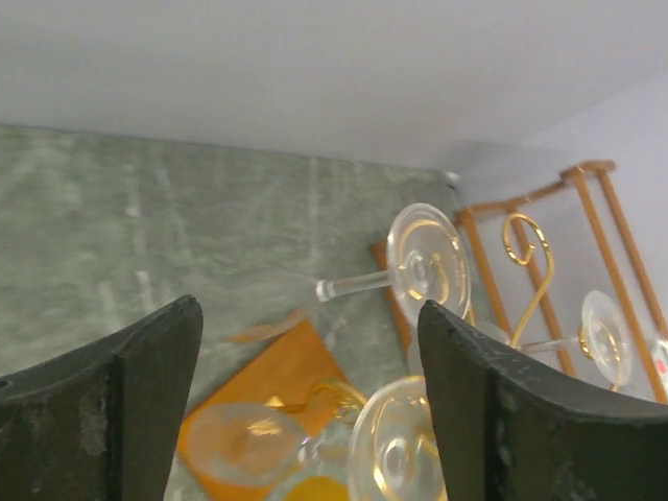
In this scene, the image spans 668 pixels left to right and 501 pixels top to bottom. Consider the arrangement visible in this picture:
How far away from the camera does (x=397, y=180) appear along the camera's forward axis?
0.792 metres

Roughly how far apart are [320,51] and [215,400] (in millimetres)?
376

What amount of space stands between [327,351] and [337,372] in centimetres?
3.2

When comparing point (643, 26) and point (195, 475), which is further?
point (643, 26)

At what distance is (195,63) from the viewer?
429 mm

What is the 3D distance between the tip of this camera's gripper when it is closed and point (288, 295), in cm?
43.2

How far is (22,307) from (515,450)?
1.509 ft

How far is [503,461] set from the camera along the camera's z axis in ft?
0.257

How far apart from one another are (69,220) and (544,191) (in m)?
0.593

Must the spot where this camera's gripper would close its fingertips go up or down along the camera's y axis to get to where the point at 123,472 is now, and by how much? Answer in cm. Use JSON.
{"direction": "down", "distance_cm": 2.8}

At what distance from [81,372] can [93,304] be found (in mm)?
410

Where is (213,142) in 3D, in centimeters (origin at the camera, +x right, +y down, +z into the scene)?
(-15.6, -14.0, 58.2)

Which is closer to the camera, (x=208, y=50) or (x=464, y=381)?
(x=464, y=381)

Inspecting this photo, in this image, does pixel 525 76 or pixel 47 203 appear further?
pixel 525 76

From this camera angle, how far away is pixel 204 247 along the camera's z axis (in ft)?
1.751

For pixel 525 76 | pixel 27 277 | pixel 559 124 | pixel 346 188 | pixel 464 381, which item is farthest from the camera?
pixel 559 124

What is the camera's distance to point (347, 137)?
656 mm

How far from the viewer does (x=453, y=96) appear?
60.6 centimetres

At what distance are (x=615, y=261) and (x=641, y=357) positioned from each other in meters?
0.111

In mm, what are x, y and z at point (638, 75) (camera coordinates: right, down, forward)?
(441, -254, 655)

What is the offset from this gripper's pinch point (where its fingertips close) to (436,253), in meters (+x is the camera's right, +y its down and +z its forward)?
(0.060, -0.017, 0.081)

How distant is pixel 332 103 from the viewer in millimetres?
559

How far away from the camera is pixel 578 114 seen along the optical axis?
75.1 centimetres

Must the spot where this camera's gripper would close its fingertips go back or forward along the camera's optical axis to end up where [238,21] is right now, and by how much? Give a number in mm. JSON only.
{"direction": "forward", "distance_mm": 240}

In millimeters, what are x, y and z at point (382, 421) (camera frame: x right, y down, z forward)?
(21, 73, 193)

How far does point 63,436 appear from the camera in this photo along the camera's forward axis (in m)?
0.071

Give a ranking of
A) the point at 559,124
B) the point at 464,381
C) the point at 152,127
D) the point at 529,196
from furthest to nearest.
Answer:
the point at 559,124
the point at 529,196
the point at 152,127
the point at 464,381
